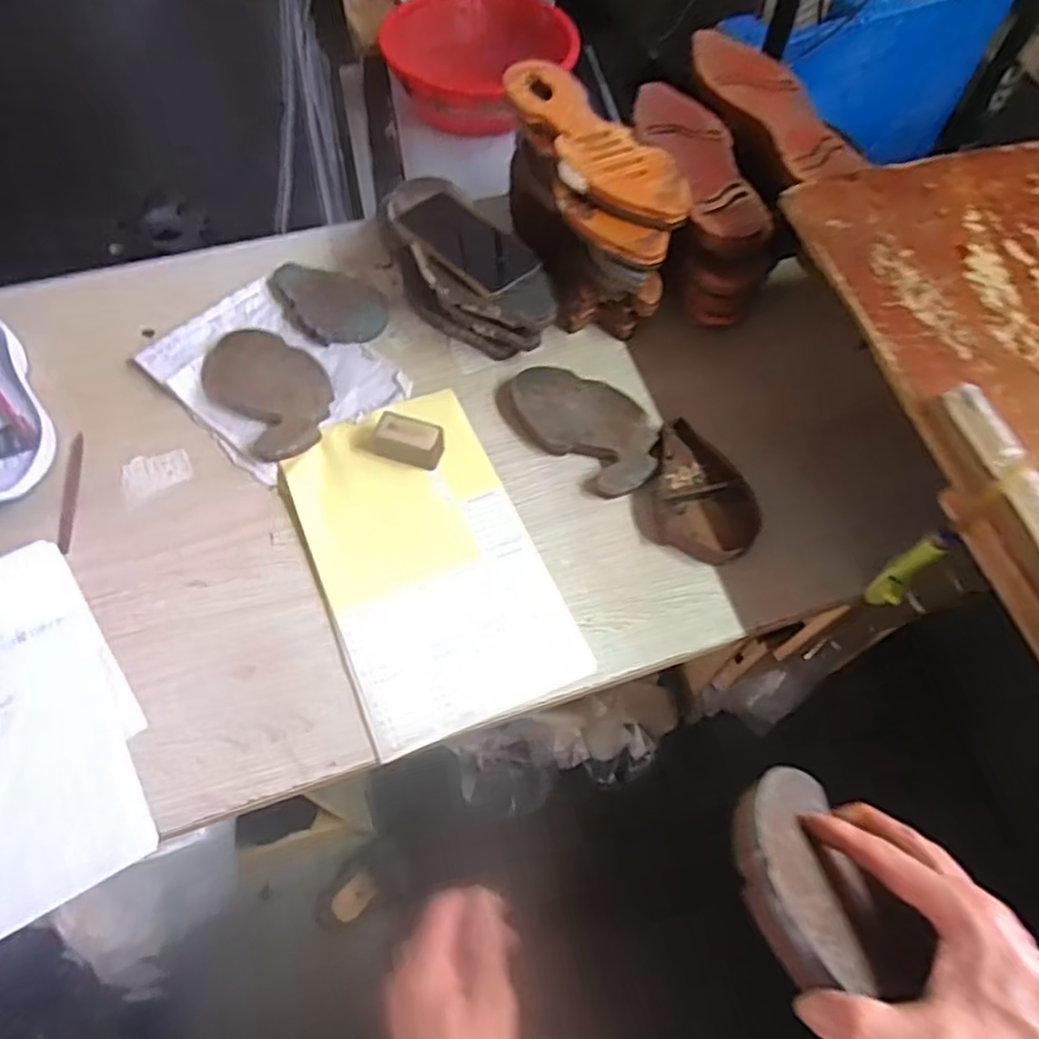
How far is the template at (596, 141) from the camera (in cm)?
76.7
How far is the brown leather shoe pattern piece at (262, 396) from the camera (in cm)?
76.0
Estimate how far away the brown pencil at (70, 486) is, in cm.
70.5
